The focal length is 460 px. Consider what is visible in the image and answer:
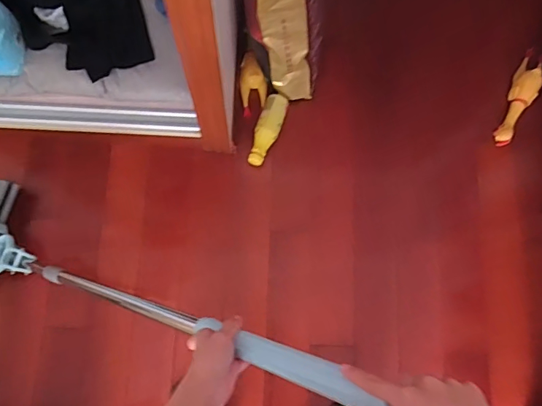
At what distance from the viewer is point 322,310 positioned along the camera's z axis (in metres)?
1.287

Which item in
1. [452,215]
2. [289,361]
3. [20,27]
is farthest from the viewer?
[452,215]

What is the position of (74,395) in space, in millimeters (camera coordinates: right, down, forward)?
(-538, 525, 1218)

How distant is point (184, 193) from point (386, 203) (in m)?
0.610

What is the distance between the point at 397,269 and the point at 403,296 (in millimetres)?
79

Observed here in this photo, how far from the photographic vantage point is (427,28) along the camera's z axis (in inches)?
60.10

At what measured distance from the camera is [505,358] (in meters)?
1.296

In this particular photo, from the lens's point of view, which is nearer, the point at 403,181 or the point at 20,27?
the point at 20,27

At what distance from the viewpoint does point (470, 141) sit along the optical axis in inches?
57.73

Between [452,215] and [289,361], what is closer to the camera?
[289,361]

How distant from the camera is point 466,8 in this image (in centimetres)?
145.6

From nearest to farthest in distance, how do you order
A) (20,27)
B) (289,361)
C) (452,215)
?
1. (289,361)
2. (20,27)
3. (452,215)

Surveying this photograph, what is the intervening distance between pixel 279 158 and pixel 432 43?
65.9 cm

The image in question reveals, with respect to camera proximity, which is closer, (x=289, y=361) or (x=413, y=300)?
(x=289, y=361)

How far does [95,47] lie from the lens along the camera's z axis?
1227 millimetres

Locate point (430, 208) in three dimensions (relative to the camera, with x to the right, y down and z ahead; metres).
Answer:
(0.486, 0.017, 1.410)

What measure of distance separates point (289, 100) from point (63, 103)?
0.661 metres

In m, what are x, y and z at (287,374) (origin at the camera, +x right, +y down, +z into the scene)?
(0.018, 0.186, 0.492)

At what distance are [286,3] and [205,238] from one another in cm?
67.4

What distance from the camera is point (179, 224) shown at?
1346 millimetres

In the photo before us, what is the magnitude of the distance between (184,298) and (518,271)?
964 mm

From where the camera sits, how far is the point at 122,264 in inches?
52.73

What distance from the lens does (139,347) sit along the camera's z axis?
118.7 cm
